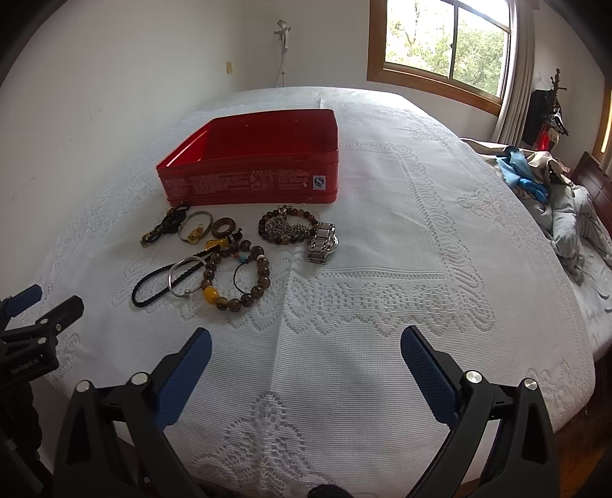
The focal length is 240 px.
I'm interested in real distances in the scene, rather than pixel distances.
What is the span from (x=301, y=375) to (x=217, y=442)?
0.083m

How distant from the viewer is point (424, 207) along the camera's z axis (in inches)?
11.07

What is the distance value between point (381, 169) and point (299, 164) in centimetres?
16.5

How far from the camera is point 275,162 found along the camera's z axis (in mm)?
251

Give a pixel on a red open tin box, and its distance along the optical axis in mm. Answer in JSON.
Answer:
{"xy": [253, 169], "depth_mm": 259}

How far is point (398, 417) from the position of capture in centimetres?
13.0

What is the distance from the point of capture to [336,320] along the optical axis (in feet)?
0.606

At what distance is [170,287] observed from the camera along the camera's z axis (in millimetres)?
210

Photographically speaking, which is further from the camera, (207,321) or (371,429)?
(207,321)

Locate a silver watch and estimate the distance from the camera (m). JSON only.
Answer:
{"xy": [323, 241], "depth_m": 0.228}

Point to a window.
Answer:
(444, 42)

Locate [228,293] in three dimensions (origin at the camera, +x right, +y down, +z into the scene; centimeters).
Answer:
(-7.1, 2.9, 20.6)

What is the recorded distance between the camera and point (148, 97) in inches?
21.54

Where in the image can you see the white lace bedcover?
[402,238]

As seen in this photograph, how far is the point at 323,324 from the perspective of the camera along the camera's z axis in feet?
0.601

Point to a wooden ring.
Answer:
(224, 227)

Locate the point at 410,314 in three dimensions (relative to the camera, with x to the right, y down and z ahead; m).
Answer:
(0.089, 0.045, 0.183)

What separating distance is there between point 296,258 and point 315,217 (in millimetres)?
66

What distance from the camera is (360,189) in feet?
1.012

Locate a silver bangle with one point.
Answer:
(186, 276)

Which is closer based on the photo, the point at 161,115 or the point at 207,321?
the point at 207,321

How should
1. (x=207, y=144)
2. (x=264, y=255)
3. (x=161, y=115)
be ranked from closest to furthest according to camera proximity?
(x=264, y=255) < (x=207, y=144) < (x=161, y=115)

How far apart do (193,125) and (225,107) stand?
215 mm
